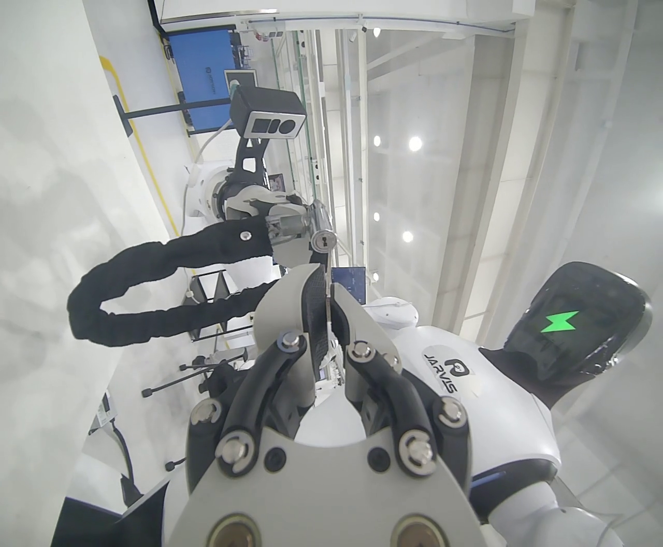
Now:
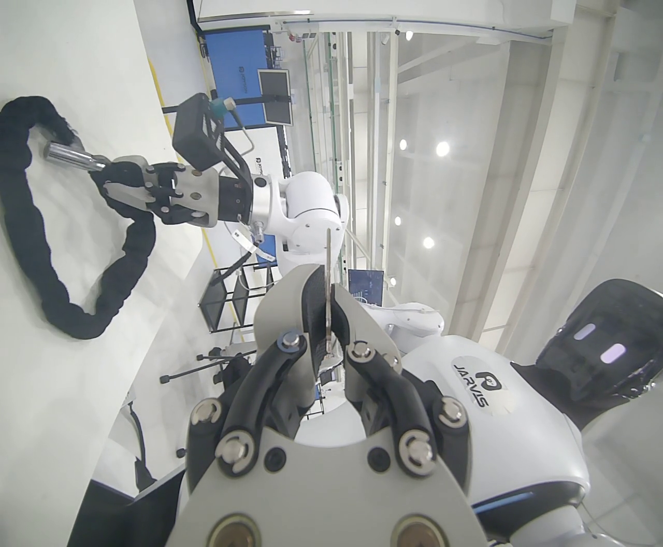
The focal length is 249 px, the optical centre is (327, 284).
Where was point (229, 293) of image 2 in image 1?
[209, 299]
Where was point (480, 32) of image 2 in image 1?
[445, 27]
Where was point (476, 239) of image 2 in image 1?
[452, 230]
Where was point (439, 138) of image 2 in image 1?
[411, 133]
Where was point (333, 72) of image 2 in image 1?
[303, 71]
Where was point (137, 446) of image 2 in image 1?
[123, 463]
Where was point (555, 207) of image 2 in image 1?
[525, 195]
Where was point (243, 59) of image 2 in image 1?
[210, 59]
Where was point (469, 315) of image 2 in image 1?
[450, 304]
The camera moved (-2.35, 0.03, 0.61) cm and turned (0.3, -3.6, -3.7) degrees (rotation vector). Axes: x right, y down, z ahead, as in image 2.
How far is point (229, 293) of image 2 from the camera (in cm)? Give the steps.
Same point in image 1: (209, 299)
Lens distortion: small
With the camera's turn undone = (209, 299) rotated by (-0.3, 3.6, 3.7) degrees = (227, 293)
Disparity in x = 227 - 229 = -2 px, too small to triangulate
Depth by eye: about 293.0 cm
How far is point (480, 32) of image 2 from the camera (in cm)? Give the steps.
Same point in image 1: (445, 27)
Lens distortion: too large to triangulate
Depth by eye: about 341.6 cm
